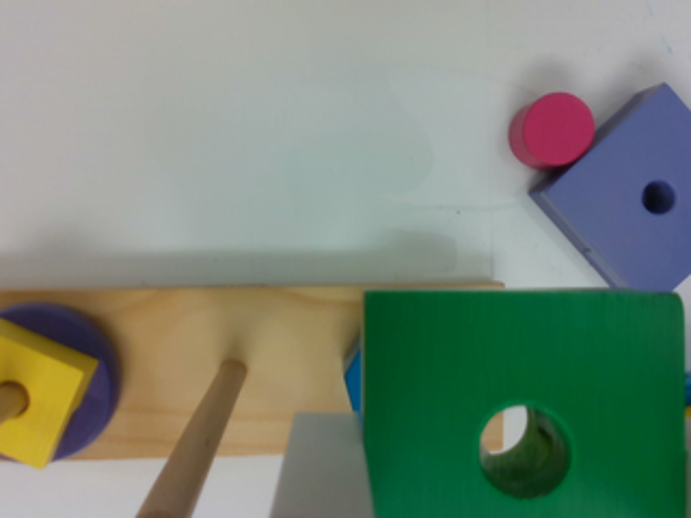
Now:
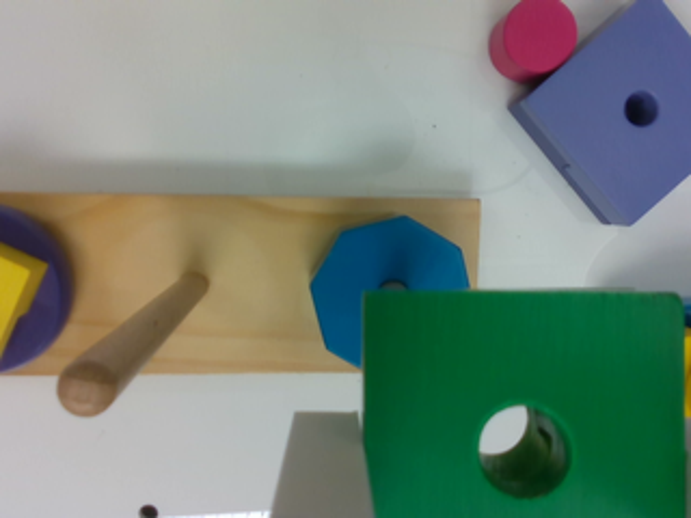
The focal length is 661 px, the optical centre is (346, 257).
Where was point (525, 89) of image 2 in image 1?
[545, 177]
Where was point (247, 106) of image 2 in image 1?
[280, 200]
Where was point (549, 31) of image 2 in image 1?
[567, 126]
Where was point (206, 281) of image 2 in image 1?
[244, 369]
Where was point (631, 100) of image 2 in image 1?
[648, 189]
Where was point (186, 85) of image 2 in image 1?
[223, 182]
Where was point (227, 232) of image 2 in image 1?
[264, 321]
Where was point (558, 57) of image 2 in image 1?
[576, 150]
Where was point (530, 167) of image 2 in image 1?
[551, 249]
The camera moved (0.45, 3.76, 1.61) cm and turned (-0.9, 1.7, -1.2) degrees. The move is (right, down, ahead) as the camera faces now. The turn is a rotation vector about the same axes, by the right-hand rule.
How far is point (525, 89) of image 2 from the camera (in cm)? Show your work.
In image 1: (545, 177)
Lens distortion: small
With the camera's turn undone = (545, 177) rotated by (0.9, -1.7, 1.2) degrees = (526, 171)
Shift in y = 171 - 89 = 82 px
Pixels from centre = 171 - 257 = -86 px
Depth = (focal length · move down - pixels from centre · move ahead) / shift = (661 · 3.76 - (-86) · 1.61) / 82 = (2485.36 - (-138.46)) / 82 = 2623.82 / 82 = 32.0 cm
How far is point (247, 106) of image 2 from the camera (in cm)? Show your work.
In image 1: (280, 200)
Lens distortion: small
With the camera's turn undone = (280, 200) rotated by (0.9, -1.7, 1.2) degrees = (261, 188)
Shift in y = 188 - 106 = 82 px
Pixels from centre = 188 - 257 = -69 px
Depth = (focal length · move down - pixels from centre · move ahead) / shift = (661 · 3.76 - (-69) · 1.61) / 82 = (2485.36 - (-111.09)) / 82 = 2596.45 / 82 = 31.7 cm
